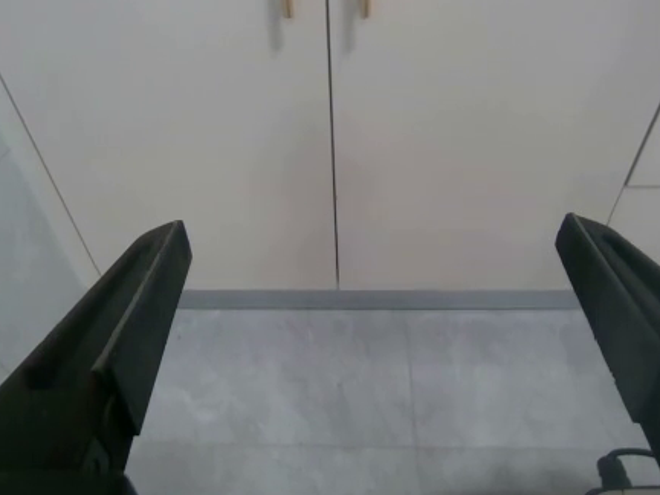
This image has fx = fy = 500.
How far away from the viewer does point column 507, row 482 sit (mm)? 739 millimetres
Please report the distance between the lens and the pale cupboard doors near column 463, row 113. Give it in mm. 635 millimetres
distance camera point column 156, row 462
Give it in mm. 775 millimetres
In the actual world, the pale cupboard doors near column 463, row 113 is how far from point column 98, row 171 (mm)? 508 millimetres
